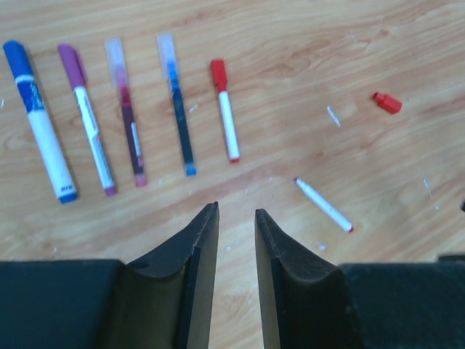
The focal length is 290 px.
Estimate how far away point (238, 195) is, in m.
0.285
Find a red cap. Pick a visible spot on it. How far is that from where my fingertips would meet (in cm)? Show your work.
Where the fingertips would meet: pixel (235, 212), depth ≈ 14.9 cm
Red cap: pixel (216, 65), depth ≈ 28.1 cm
Forward = object depth − fingertip depth = 28.1 − 14.9 = 13.2 cm
Right of the fingertips ≈ -1.9 cm
Down from the fingertips ≈ -13.0 cm
Distance = √(forward² + right² + down²) = √(13.2² + (-1.9)² + (-13.0)²) = 18.6 cm
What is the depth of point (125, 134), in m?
0.265
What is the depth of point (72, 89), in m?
0.258
